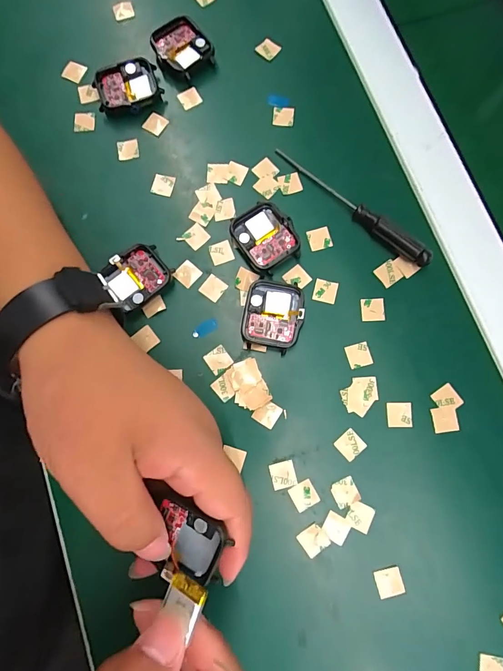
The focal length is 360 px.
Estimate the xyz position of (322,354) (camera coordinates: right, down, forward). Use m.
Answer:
(0.047, 0.013, 0.242)

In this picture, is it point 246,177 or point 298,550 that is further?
point 246,177

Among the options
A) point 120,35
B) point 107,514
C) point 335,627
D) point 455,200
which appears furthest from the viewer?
point 120,35

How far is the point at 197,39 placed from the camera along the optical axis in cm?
27.4

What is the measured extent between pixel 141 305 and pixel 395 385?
17.7 centimetres

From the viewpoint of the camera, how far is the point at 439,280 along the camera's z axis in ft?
0.809

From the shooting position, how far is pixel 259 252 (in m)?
0.248

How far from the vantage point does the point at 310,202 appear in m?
0.259

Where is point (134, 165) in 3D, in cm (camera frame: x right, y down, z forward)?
(-8.7, -12.7, 27.1)

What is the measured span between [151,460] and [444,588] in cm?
19.4

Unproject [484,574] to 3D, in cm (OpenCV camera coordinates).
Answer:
(14.0, 14.3, 21.7)

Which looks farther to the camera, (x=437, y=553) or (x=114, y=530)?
(x=437, y=553)

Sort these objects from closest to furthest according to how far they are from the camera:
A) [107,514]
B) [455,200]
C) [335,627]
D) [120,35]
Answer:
1. [107,514]
2. [335,627]
3. [455,200]
4. [120,35]

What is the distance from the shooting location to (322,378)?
0.785 feet

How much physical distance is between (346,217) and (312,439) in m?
0.154

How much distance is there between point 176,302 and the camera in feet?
0.817

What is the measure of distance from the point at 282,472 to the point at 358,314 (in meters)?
0.115

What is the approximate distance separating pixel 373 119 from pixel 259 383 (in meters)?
0.217

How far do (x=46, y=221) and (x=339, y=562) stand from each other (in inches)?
10.62

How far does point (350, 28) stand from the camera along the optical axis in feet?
0.993

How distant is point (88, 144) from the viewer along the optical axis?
0.903 feet

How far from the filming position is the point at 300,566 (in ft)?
0.720

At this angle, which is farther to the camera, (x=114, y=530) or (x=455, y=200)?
(x=455, y=200)
